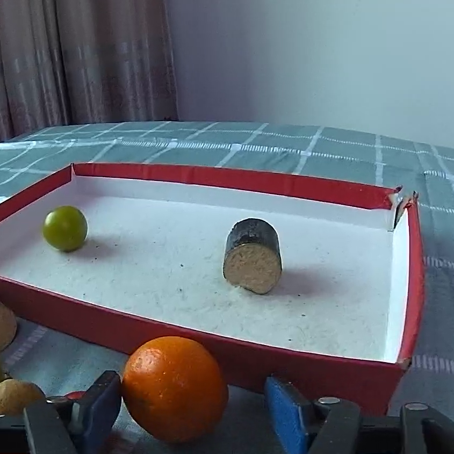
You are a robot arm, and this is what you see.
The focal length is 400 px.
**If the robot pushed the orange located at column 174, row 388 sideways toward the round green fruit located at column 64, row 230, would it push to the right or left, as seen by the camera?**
Left.

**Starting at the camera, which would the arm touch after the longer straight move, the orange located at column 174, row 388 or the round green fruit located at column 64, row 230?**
The round green fruit.

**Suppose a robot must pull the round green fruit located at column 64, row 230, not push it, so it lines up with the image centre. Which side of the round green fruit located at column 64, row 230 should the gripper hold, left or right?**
Right.

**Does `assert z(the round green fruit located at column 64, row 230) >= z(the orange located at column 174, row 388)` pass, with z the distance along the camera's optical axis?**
Yes.

